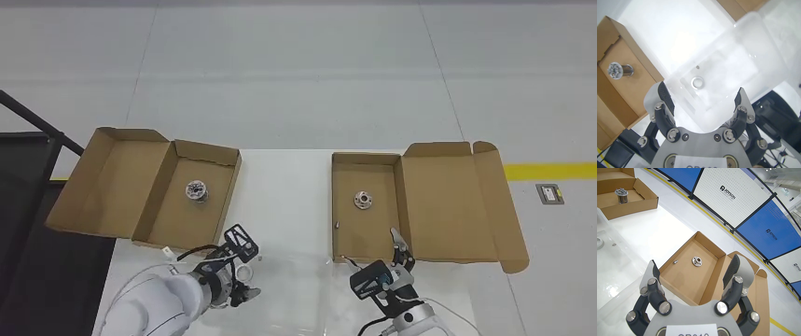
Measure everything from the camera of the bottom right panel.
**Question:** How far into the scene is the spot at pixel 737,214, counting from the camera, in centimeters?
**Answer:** I'd say 151.8 centimeters.

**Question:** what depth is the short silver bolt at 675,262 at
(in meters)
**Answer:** I'd say 0.336 meters.

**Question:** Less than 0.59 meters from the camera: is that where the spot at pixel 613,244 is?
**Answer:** Yes

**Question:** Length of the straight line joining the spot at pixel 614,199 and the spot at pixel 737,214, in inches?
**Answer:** Roughly 69.8 inches.

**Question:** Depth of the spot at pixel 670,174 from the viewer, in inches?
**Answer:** Around 61.5 inches.

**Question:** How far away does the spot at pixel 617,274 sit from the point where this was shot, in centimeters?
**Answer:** Looks like 23.4 centimeters.

